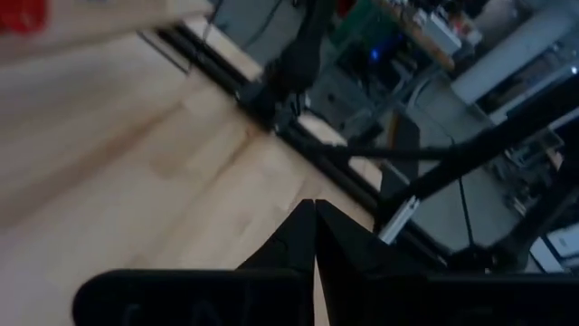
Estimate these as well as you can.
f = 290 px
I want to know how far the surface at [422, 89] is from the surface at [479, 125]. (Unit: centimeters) 303 cm
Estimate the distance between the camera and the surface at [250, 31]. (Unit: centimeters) 270 cm
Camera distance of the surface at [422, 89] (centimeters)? 245 cm
